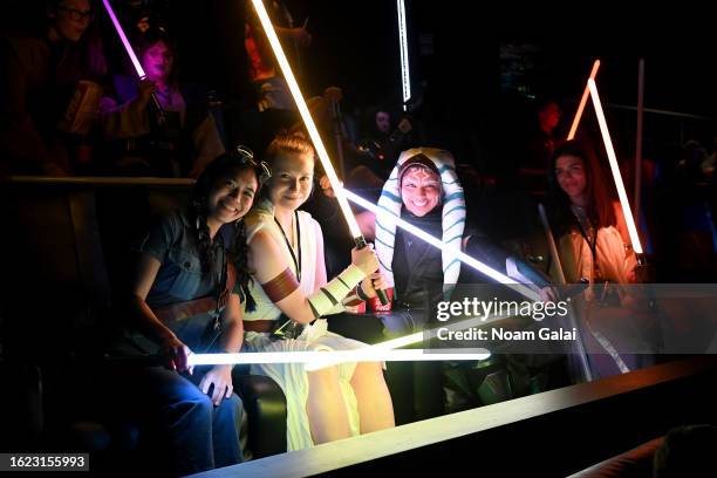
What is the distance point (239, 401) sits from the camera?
265cm

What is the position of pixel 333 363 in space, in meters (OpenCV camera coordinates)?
(-0.12, 0.59, 2.92)

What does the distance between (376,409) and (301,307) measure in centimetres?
62

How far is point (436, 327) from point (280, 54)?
5.63ft

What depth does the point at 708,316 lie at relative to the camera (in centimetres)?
449

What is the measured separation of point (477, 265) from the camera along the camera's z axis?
359cm

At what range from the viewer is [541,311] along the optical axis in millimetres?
3801

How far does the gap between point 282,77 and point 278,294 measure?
5.94 ft

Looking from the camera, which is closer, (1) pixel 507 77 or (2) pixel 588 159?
(2) pixel 588 159

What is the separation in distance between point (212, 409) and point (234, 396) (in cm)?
17

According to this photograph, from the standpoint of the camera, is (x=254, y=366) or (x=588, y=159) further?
(x=588, y=159)

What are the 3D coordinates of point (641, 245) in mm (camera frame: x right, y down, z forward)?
(2085, 47, 4559)

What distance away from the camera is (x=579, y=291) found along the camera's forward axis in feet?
13.4

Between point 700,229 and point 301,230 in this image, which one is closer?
point 301,230

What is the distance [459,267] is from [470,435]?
153 cm

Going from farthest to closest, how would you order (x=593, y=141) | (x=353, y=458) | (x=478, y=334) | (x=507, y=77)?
(x=507, y=77)
(x=593, y=141)
(x=478, y=334)
(x=353, y=458)

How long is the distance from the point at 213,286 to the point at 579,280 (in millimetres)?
2562

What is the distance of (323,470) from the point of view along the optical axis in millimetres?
1852

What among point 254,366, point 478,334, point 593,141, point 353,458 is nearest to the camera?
point 353,458

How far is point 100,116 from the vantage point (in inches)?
132

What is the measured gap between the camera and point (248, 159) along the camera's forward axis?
2.81 m

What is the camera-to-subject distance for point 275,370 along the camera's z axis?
2871mm

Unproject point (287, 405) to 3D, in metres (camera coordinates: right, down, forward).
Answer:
(-0.32, 0.77, 2.84)
